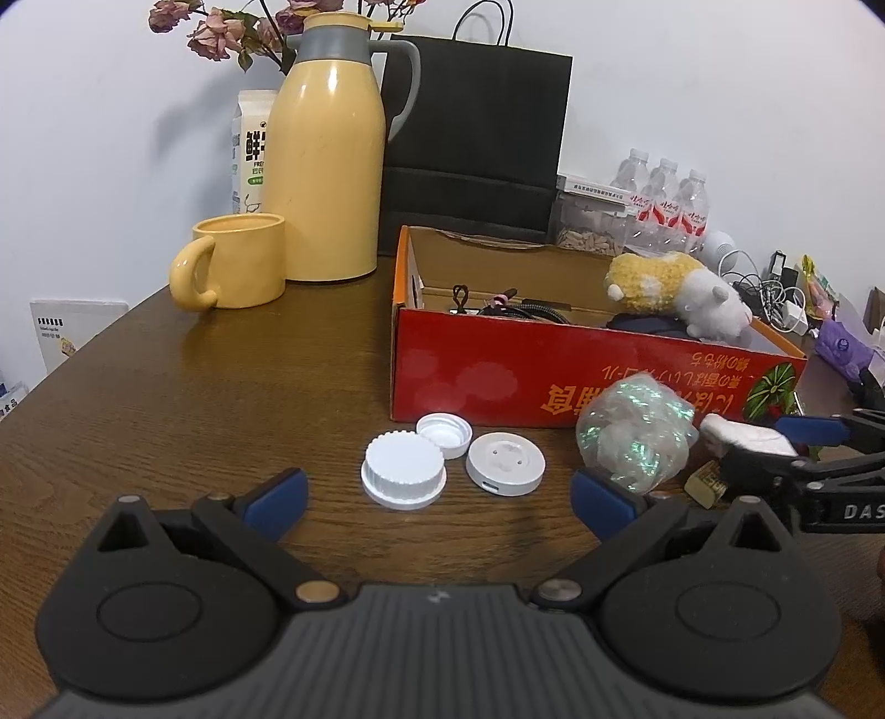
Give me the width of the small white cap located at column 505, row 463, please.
0.039 m

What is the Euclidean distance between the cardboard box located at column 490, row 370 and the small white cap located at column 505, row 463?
0.049 m

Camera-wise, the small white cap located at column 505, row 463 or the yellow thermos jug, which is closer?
the small white cap

